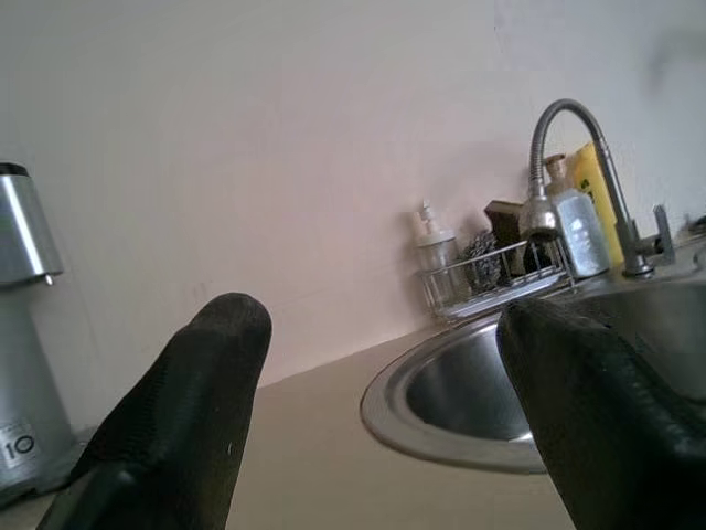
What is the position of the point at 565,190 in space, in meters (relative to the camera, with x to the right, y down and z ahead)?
(0.304, -0.113, 0.648)

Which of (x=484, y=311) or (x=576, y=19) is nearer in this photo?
(x=484, y=311)

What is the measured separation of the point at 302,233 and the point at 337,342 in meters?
0.168

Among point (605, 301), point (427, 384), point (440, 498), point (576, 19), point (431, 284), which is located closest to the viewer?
point (440, 498)

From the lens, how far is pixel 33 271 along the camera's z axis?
1.730 ft

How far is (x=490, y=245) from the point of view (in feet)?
2.043

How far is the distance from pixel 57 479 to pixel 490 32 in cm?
83.5

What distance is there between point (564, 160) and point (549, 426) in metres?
0.664

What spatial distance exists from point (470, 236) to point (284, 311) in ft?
0.987

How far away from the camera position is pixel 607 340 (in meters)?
0.071

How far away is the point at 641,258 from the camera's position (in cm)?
58.3

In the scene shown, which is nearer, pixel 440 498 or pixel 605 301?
pixel 440 498

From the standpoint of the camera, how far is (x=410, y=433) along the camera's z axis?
0.348m

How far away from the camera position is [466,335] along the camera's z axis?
572 mm

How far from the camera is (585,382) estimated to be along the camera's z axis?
70 mm

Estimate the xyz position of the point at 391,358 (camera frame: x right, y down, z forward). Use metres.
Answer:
(0.045, 0.117, 0.583)

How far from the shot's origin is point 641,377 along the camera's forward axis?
0.064m

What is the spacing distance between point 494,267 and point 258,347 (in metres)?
0.571

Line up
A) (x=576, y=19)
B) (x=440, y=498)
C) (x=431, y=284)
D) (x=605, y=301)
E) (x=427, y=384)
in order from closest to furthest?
(x=440, y=498) < (x=427, y=384) < (x=605, y=301) < (x=431, y=284) < (x=576, y=19)

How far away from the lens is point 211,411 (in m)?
0.066

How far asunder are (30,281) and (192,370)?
1.980 feet

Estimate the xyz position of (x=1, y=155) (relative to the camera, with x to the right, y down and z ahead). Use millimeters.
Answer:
(-488, -156, 612)

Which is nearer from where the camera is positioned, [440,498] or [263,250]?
[440,498]
